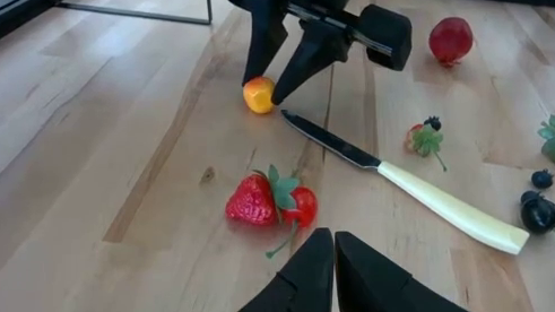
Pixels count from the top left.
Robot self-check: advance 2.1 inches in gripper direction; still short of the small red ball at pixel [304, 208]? yes
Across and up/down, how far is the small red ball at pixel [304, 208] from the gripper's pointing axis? 0.3 inches to the left, 1.6 inches down
